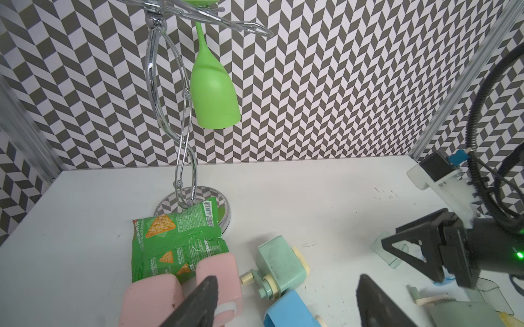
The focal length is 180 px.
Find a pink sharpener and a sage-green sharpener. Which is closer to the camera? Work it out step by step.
Pink sharpener: at (219, 265), depth ≈ 25.6 cm
Sage-green sharpener: at (282, 271), depth ≈ 29.8 cm
Compare the depths: 25.6 < 29.8
Closer to the camera: pink sharpener
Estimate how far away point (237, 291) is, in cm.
23.9
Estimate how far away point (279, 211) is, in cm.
45.8
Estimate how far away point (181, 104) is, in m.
0.435
